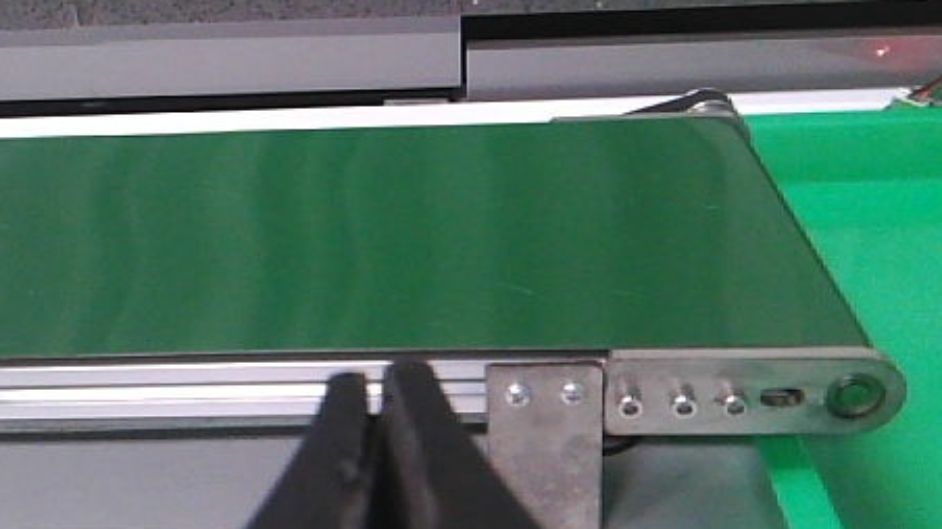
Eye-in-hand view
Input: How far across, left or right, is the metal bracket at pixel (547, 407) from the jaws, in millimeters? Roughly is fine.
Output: 47 right
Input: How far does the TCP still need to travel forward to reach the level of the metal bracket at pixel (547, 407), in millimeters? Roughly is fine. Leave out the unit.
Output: 158
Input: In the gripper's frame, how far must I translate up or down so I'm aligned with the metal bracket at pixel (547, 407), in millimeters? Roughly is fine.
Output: 100 down
